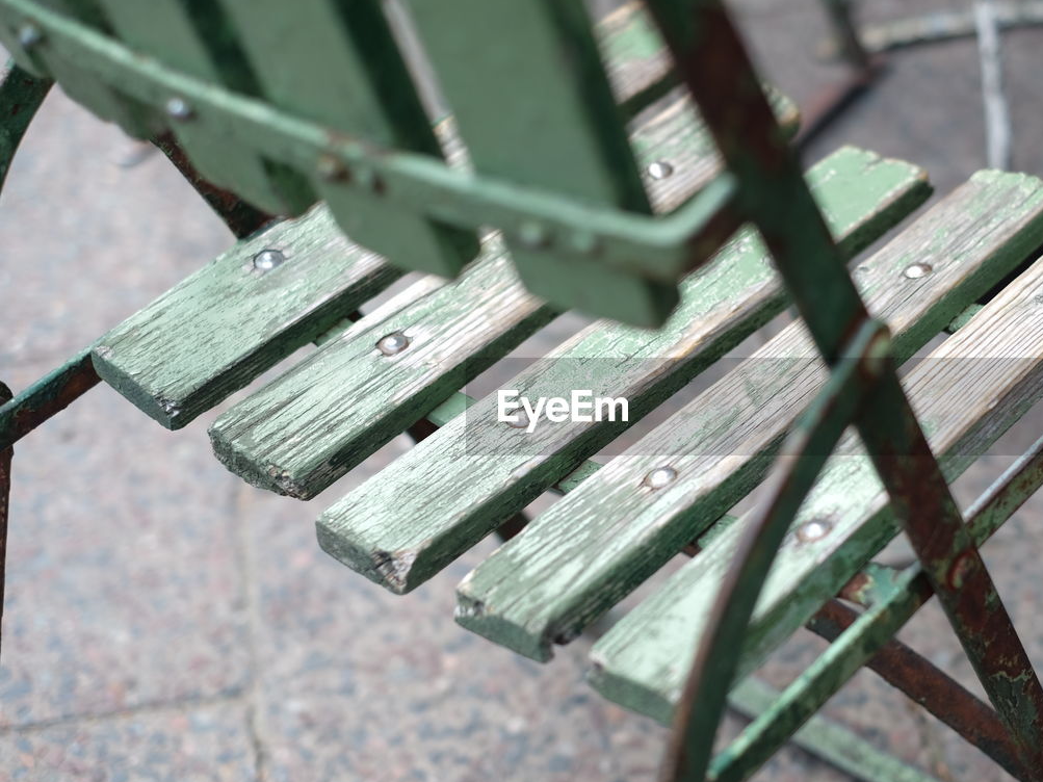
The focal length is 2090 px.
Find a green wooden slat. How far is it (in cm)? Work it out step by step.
Location: (606, 366)
Edge pixels: (350, 564), (915, 170)
Size in the image = sqrt((915 - 350)^2 + (564 - 170)^2) = 689 px
True size: about 30.9 cm
Depth = focal length * true size / size in the image = 2090 * 30.9 / 689 = 93.7 cm
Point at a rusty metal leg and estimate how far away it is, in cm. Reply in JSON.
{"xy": [975, 610], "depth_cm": 85.6}
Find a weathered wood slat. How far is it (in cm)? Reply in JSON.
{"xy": [948, 419], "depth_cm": 90.3}
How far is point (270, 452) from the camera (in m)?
0.94
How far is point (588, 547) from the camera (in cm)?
87.5
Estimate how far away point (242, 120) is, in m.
0.75
